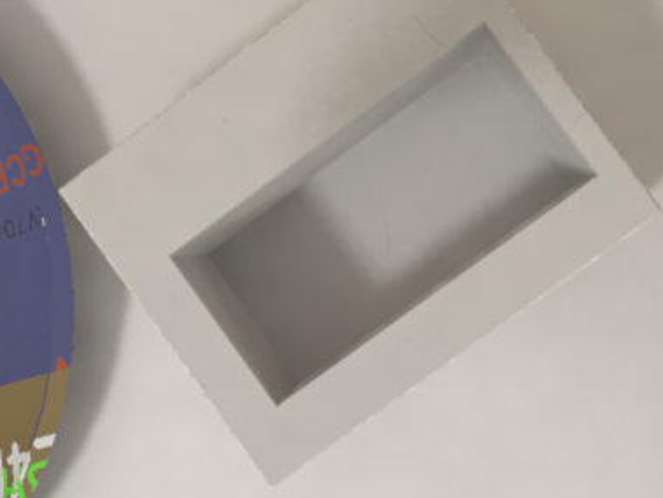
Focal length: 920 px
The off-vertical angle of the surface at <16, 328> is 68 degrees.
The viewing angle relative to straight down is 6 degrees.
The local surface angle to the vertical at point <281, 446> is 90 degrees.
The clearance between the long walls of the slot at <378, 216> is 3 cm.
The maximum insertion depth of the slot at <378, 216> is 3 cm.
